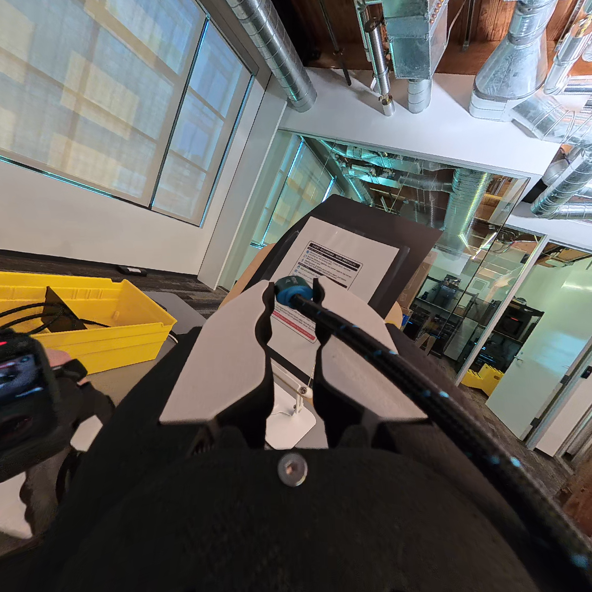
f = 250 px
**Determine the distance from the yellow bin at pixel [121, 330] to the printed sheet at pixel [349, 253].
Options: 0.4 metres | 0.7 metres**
0.4 metres

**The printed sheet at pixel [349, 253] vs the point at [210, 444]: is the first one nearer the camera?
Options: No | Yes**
No

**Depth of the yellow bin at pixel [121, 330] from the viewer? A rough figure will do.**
0.4 metres

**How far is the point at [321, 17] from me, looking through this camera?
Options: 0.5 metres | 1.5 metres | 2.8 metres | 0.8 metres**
2.8 metres

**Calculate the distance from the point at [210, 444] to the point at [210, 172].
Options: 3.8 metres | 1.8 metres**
3.8 metres

